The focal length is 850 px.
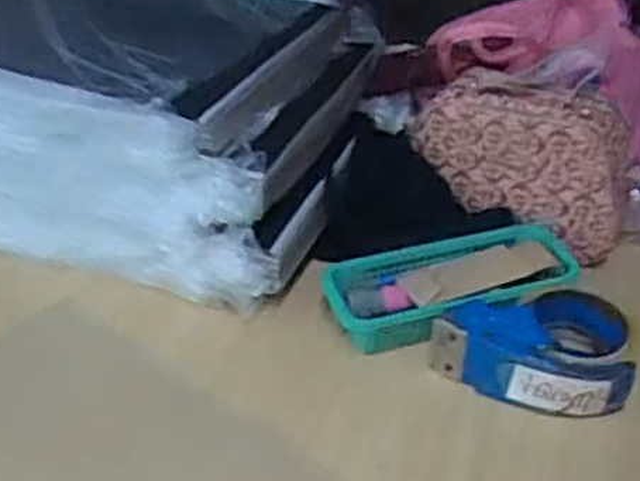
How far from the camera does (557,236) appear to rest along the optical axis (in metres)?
0.845

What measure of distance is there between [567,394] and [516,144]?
0.840 feet

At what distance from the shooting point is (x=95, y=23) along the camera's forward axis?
2.837 ft

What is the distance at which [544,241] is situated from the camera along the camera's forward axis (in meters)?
0.841

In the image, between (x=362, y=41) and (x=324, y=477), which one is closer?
(x=324, y=477)

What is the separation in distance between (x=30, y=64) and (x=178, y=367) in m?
0.320

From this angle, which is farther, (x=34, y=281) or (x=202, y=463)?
(x=34, y=281)

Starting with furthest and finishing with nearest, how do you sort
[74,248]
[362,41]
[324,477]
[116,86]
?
[362,41], [74,248], [116,86], [324,477]

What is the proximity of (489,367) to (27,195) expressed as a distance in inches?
18.30

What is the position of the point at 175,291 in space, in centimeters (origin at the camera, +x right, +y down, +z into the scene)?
(-14.0, 4.9, 82.8)

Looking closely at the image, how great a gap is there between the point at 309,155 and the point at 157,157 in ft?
0.729

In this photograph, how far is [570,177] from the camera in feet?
2.666

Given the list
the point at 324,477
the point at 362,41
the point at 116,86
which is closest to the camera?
the point at 324,477

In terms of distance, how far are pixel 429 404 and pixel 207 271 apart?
23.0 centimetres

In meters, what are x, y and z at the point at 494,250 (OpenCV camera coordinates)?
(0.170, 0.010, 0.828)

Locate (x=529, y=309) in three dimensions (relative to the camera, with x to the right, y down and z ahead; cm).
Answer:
(18.2, 6.0, 73.4)

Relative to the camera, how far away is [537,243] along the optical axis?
831 mm

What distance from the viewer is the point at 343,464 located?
2.188 feet

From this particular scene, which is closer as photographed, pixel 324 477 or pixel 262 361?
pixel 324 477

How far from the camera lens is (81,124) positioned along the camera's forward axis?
0.729 metres

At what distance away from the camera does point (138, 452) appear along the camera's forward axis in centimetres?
68.2

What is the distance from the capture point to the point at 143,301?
797mm

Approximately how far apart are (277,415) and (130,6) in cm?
46.8
